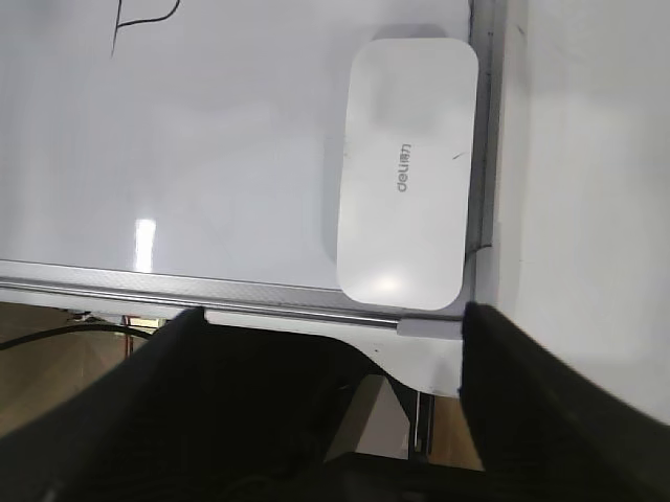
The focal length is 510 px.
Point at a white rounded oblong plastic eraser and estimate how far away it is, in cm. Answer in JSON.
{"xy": [412, 88], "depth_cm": 25.0}
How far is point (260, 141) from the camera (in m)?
0.297
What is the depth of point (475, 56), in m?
0.246
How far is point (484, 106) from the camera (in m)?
0.268
